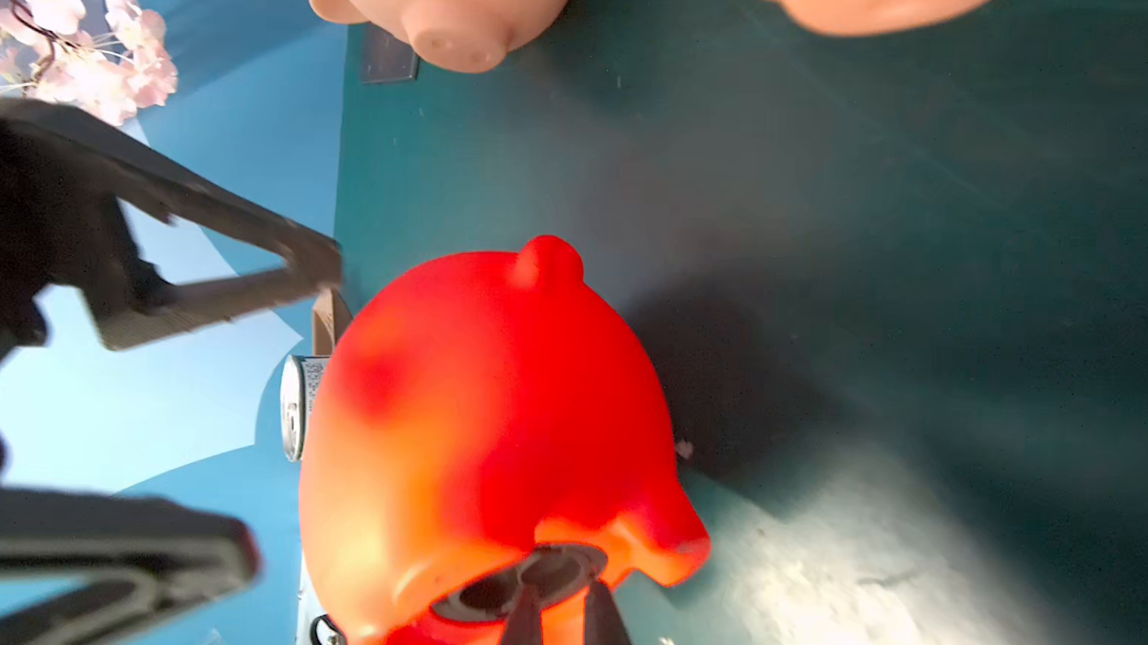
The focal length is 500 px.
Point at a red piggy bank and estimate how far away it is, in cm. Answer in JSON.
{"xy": [493, 473], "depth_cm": 9.5}
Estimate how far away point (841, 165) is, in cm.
12.1
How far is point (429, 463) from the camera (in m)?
0.10
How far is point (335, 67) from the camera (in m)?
0.54
